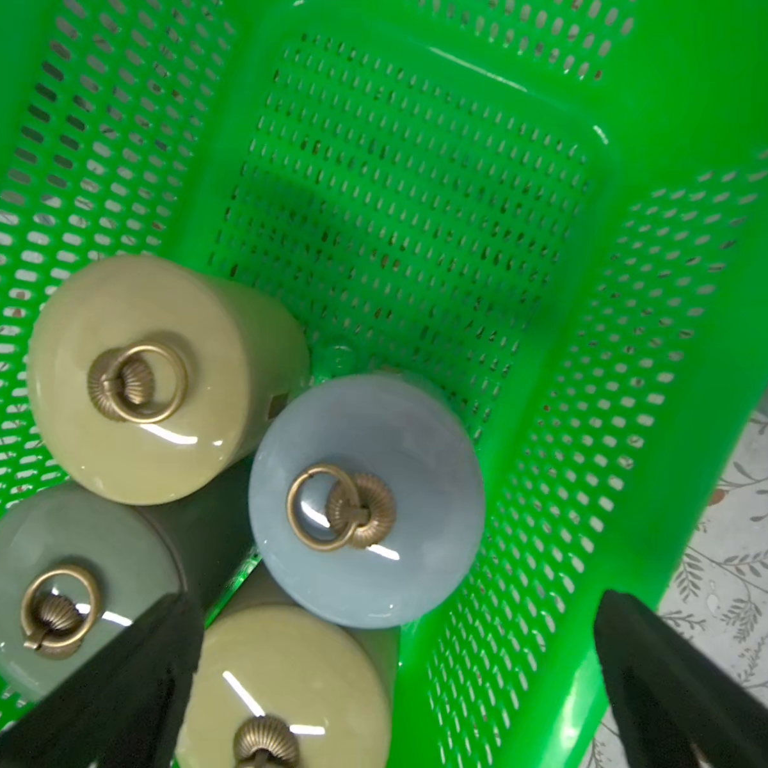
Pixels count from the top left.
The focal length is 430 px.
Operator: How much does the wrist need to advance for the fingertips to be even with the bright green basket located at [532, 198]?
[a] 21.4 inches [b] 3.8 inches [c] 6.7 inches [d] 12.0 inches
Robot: c
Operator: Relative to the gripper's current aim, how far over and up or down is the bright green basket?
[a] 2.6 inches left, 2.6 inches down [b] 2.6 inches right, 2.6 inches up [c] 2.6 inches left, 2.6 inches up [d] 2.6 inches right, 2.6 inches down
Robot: b
